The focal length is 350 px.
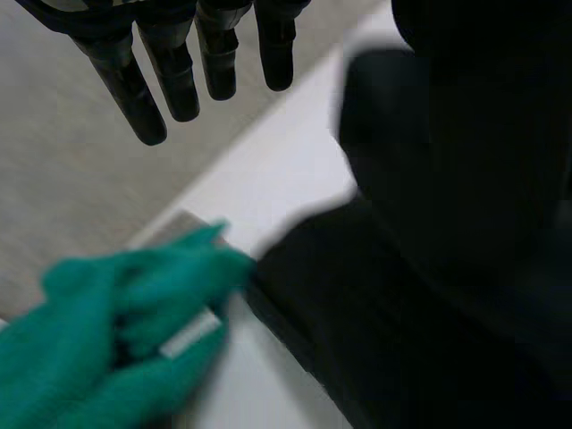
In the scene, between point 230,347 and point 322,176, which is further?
point 322,176

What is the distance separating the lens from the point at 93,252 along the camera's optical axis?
1.874 ft

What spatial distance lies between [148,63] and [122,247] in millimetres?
299

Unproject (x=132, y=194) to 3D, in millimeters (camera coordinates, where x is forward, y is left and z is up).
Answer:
(575, 253, 38)

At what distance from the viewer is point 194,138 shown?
23.46 inches

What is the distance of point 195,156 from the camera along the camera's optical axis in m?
0.605

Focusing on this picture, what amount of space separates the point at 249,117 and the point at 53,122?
0.303m

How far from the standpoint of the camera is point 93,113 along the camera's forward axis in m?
0.520

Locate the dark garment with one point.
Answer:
[428,285]

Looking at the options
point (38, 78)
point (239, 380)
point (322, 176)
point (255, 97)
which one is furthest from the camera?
point (255, 97)

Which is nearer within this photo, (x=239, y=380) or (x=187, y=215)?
(x=239, y=380)

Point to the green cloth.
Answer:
[108,349]

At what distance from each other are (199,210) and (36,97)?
0.274 metres

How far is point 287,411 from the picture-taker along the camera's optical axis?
201 millimetres

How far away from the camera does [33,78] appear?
477mm

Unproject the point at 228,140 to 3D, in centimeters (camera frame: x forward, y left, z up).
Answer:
(62.4, 10.4, 13.6)

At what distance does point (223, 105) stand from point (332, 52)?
23.8 centimetres

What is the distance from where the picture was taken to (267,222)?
358mm

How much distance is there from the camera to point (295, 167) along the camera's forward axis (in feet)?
1.345
